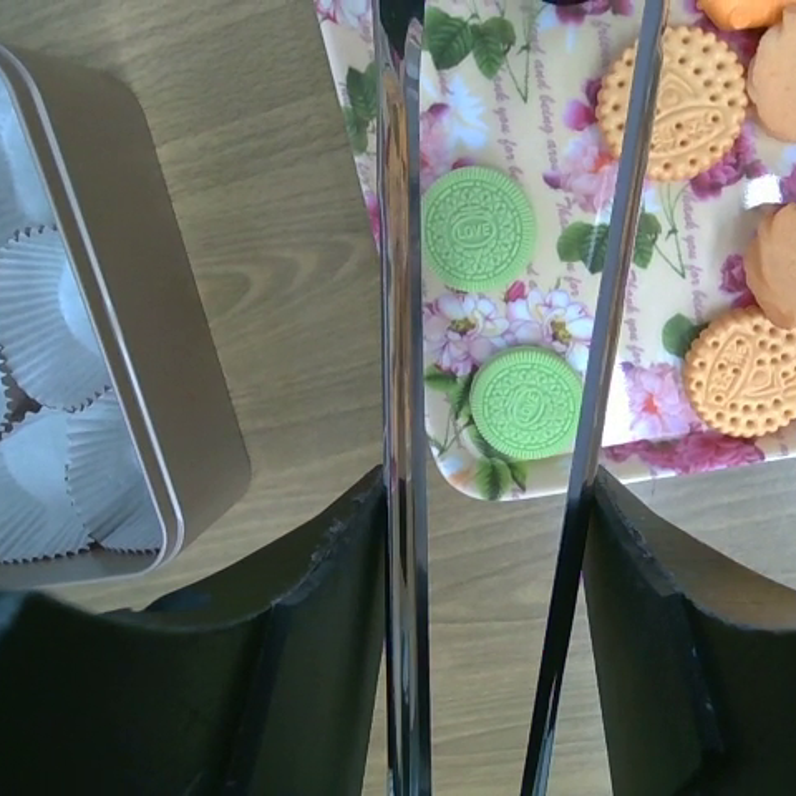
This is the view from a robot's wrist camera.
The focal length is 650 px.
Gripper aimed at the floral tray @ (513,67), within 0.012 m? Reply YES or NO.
NO
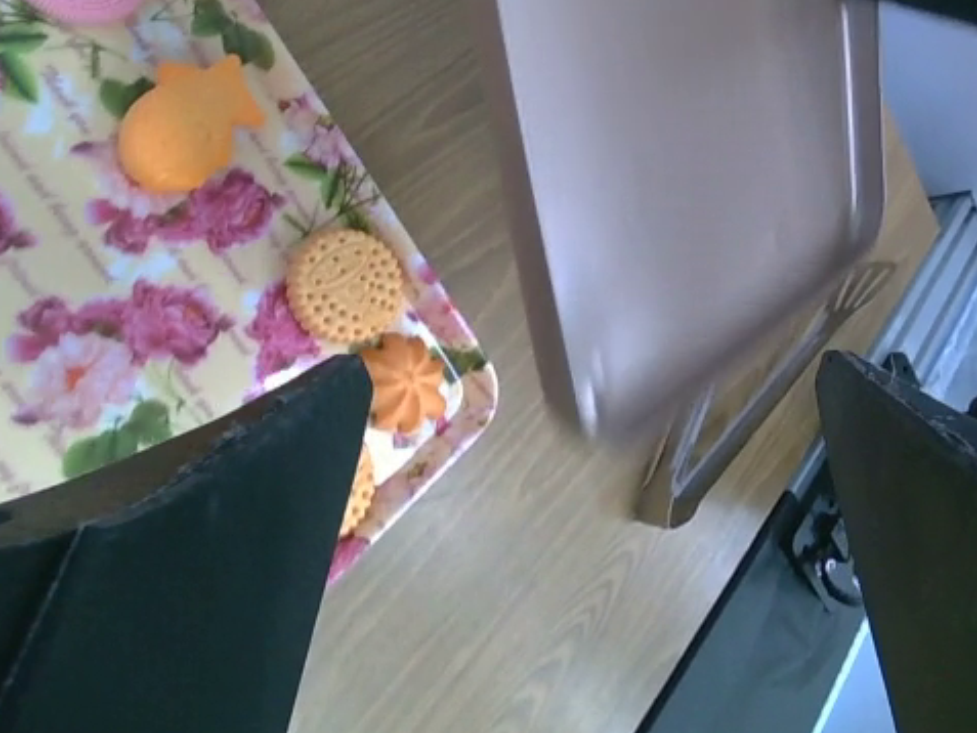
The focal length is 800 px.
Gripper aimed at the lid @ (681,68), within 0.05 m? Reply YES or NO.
YES
